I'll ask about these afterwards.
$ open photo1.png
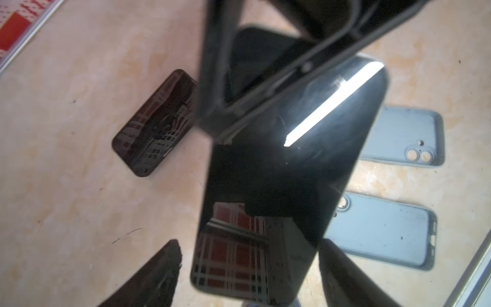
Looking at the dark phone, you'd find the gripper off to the right in this shot.
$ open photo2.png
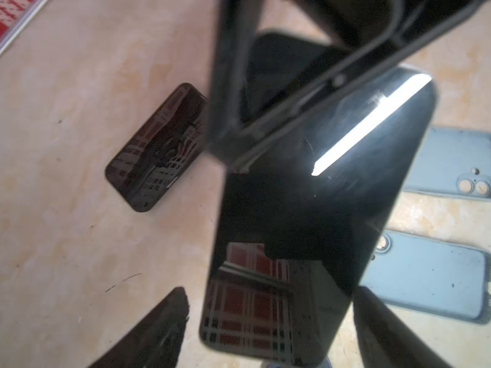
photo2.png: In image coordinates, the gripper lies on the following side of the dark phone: right.
